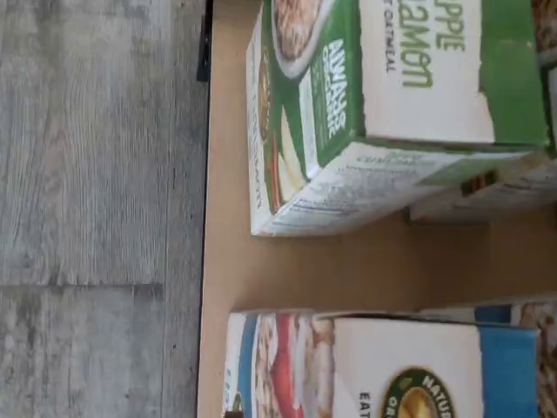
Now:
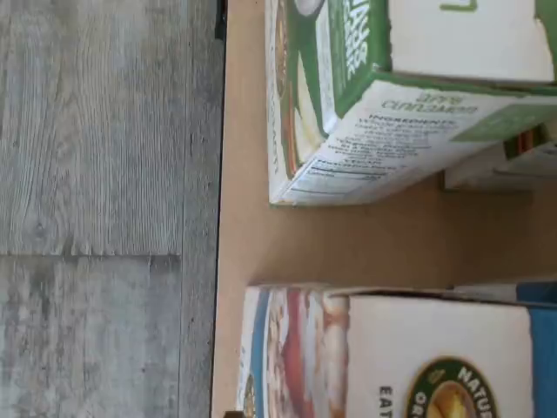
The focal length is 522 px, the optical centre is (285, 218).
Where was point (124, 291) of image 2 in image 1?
[109, 319]
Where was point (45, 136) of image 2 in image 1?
[33, 170]
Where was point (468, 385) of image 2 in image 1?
[431, 390]
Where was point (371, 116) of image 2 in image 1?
[347, 166]
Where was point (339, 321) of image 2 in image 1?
[326, 339]
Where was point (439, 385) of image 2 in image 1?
[407, 390]
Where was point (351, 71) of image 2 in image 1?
[331, 132]
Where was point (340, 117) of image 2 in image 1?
[322, 166]
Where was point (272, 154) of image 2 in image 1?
[255, 190]
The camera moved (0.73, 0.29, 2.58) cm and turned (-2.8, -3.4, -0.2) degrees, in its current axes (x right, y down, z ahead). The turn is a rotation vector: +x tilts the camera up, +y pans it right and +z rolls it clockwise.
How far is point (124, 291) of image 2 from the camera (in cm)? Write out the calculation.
Match in image 1: (109, 319)
Lens distortion: small
With the camera's turn undone = (109, 319) rotated by (2.8, 3.4, 0.2) degrees = (144, 291)
Parallax in x = 144 - 124 = 20 px
Pixels from centre = 144 - 285 = -141 px
Depth = (focal length * move right - pixels from centre * move ahead) / parallax = (522 * 0.73 - (-141) * 2.58) / 20 = (381.06 - (-363.78)) / 20 = 744.84 / 20 = 37.2 cm
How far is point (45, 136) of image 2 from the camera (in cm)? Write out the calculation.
Match in image 1: (33, 170)
Lens distortion: small
With the camera's turn undone = (33, 170) rotated by (2.8, 3.4, 0.2) degrees = (69, 145)
Parallax in x = 69 - 45 = 24 px
Pixels from centre = 69 - 285 = -216 px
Depth = (focal length * move right - pixels from centre * move ahead) / parallax = (522 * 0.73 - (-216) * 2.58) / 24 = (381.06 - (-557.28)) / 24 = 938.34 / 24 = 39.1 cm
